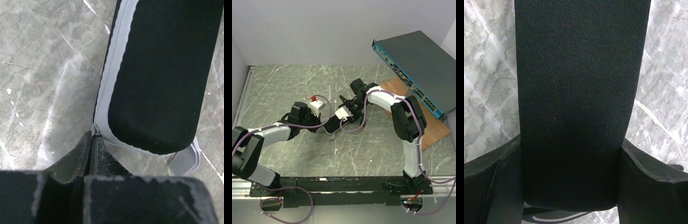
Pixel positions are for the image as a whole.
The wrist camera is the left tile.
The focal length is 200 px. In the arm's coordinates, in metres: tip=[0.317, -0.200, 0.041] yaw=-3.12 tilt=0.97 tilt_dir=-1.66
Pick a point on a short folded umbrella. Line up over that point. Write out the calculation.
Short folded umbrella: pixel (161, 79)
Spot straight below the gripper: (89, 135)
Error right in the image ≈ 0.042 m
Error up in the image ≈ 0.039 m
Image right, in the arm's axes = (cos(yaw), sin(yaw)) = (cos(-3.12), sin(-3.12)) = (-1.000, -0.022)
Image up, in the arm's axes = (-sin(yaw), cos(yaw)) = (0.022, -1.000)
Move = error right · image right + error up · image up = 0.042 · (-1.000, -0.022) + 0.039 · (0.022, -1.000) = (-0.041, -0.040) m
Target = tip + move = (0.317, -0.200) + (-0.041, -0.040) = (0.276, -0.240) m
Distance to move = √((-0.041)² + (-0.040)²) = 0.057 m
Lined up before moving (within 0.02 m)? 0.057 ≥ 0.02, so no
